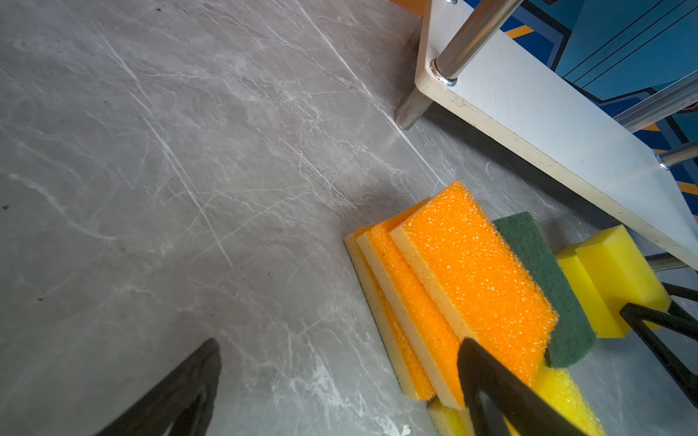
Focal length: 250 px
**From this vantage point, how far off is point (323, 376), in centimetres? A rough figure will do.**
16 cm

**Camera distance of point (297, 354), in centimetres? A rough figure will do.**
16 cm

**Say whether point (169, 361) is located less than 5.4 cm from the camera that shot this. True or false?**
False

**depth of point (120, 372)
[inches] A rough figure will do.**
5 in

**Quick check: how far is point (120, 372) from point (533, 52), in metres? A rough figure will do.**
0.73 m

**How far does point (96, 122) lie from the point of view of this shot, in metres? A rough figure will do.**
0.16 m

